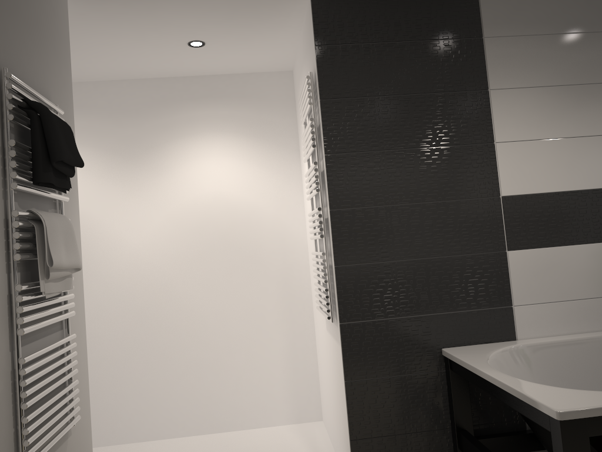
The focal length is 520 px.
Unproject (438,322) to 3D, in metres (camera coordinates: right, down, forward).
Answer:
(0.69, 0.57, 2.60)

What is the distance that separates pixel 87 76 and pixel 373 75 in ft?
6.89

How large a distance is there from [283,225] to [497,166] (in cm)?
160

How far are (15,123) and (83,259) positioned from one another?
2009 millimetres

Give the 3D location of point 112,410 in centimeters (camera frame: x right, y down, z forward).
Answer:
(-129, 138, 356)

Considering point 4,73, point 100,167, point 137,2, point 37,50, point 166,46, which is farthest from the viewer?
point 100,167

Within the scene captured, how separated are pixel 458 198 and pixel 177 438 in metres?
2.50

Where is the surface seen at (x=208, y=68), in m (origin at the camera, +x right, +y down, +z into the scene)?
(-0.65, -0.98, 3.66)

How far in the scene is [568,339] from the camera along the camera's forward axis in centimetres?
256

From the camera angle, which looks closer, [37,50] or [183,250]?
[37,50]

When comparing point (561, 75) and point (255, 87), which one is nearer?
point (561, 75)

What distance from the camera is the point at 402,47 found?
8.83ft

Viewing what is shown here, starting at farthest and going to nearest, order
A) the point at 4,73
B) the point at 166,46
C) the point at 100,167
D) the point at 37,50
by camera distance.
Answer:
the point at 100,167
the point at 166,46
the point at 37,50
the point at 4,73

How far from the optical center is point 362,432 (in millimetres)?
2527

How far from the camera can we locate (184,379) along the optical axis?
3.62 meters

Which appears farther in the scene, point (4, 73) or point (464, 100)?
point (464, 100)

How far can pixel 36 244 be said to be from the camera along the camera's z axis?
5.83 feet

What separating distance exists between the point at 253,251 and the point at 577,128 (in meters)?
2.18

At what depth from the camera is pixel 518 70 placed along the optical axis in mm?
2738

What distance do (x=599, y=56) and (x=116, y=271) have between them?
326 centimetres

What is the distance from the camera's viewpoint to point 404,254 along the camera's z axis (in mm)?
2610

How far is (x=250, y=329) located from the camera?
3.69m

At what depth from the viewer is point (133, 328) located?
142 inches
